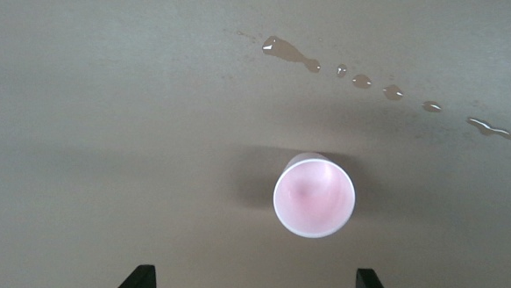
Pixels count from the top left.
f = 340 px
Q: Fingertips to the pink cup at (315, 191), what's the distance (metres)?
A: 0.247m in a straight line.
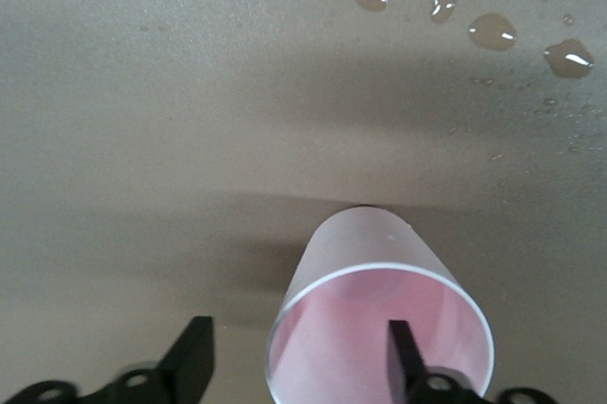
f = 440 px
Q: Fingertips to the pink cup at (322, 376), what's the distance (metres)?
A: 0.021m in a straight line.
